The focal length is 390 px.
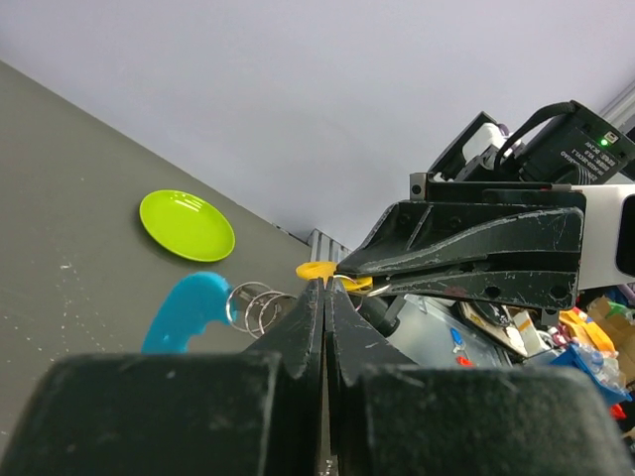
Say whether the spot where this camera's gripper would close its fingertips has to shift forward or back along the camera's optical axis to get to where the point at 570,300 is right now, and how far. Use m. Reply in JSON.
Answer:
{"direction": "forward", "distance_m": 0.044}

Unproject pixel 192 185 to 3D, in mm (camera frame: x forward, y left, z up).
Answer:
(703, 236, 96)

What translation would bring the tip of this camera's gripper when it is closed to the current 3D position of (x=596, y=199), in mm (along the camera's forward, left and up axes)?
(50, -141, 39)

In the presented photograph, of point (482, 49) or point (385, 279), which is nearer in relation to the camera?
point (385, 279)

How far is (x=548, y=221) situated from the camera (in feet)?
0.62

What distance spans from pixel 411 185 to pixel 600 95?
68.7 centimetres

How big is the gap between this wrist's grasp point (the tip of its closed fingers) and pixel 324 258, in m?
0.65

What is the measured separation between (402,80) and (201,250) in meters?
0.45

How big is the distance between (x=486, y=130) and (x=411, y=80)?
0.746 ft

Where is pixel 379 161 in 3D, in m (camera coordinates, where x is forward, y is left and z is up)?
(0.770, -0.113, 0.154)

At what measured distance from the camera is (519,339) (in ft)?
3.35

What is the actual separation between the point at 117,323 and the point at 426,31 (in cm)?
63.5

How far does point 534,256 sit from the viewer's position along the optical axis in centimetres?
19.6

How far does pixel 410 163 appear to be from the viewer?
2.535ft

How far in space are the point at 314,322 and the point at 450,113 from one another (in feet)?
2.33

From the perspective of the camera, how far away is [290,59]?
2.198ft

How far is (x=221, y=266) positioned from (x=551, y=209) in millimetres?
488

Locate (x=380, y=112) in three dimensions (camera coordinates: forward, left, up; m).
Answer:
(0.717, -0.107, 0.234)

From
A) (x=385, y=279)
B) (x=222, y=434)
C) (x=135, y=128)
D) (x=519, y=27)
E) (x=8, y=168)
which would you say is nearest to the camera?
(x=222, y=434)

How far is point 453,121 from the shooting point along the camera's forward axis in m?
0.72

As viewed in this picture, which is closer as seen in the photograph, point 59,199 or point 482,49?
point 59,199

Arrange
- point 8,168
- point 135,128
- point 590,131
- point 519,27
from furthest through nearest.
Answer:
point 135,128 → point 519,27 → point 8,168 → point 590,131

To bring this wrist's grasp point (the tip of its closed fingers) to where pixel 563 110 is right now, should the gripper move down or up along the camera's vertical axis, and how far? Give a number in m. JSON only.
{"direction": "up", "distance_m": 0.105}

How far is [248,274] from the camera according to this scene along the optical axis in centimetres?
62.0

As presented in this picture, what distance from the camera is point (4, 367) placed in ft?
1.10

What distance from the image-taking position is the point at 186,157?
0.77 m

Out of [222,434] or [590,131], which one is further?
[590,131]
